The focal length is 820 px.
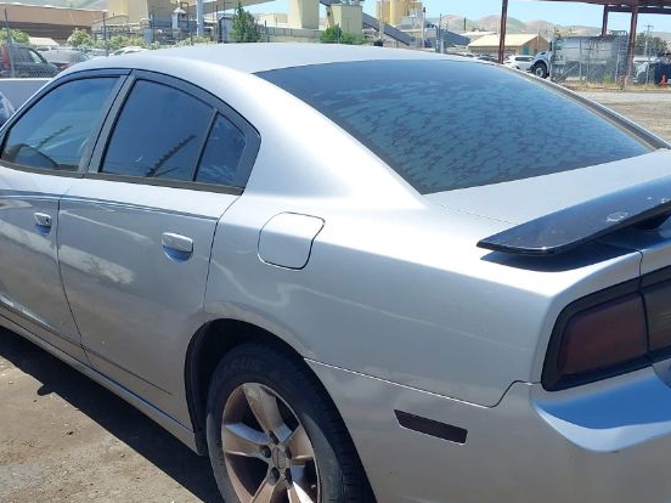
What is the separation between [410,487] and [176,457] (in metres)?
1.69

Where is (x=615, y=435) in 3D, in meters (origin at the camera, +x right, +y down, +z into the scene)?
(0.64, 0.42, 1.82)

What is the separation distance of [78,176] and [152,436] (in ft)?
3.96

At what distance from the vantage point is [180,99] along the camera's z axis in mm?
3115

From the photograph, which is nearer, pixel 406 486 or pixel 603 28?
pixel 406 486

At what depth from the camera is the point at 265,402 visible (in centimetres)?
257

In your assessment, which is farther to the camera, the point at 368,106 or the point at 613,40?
the point at 613,40

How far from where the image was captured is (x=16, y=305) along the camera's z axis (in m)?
4.07

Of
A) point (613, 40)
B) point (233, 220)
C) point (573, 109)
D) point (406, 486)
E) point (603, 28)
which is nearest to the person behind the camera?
point (406, 486)

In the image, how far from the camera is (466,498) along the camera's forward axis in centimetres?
201

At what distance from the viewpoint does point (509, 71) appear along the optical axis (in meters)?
3.64

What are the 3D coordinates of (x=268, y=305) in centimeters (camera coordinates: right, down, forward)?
(-20, 16, 242)

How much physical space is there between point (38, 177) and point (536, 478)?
2742 mm

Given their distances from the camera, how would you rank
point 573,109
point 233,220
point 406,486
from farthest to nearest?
1. point 573,109
2. point 233,220
3. point 406,486

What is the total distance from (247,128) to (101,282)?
92 centimetres

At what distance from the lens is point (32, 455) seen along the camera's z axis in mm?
3598

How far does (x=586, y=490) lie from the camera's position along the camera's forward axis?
1.82 meters

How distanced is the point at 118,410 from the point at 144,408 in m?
0.83

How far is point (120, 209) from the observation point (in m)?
3.11

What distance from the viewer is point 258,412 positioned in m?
2.61

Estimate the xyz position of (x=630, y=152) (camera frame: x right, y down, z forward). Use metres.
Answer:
(1.07, -0.36, 2.93)

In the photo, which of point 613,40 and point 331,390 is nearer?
point 331,390

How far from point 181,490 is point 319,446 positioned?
44.9 inches
